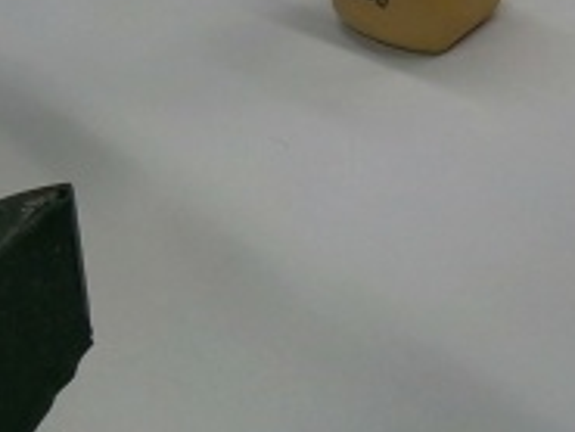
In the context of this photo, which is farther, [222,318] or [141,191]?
[141,191]

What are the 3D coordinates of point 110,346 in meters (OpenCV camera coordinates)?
(-0.055, 0.041, 0.224)

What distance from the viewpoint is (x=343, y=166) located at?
0.261m

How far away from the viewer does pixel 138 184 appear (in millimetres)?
279

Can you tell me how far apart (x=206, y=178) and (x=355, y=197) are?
0.207 ft

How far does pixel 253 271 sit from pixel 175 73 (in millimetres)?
144

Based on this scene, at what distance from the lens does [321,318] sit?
21.3cm

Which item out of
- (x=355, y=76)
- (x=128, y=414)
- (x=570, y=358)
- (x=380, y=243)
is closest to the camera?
(x=570, y=358)

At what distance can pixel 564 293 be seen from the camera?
0.652ft

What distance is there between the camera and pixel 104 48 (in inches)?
14.54

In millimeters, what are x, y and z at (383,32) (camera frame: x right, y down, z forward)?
(44, -84, 302)

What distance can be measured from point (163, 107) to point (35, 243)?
242 millimetres

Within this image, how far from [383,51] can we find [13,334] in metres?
0.263

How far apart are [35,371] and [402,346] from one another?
134 millimetres

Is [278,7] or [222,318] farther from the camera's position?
[278,7]

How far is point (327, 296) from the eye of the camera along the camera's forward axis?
0.717 feet

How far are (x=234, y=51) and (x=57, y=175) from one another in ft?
0.348

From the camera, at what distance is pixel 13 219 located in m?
0.082

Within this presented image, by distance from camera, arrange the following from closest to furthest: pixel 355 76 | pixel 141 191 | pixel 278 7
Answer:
pixel 141 191 < pixel 355 76 < pixel 278 7

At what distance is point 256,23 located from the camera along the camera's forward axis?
0.357 metres

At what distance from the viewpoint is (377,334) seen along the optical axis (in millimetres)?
204

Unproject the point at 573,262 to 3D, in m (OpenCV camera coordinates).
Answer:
(0.090, 0.015, 0.205)

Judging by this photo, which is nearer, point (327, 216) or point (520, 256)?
point (520, 256)
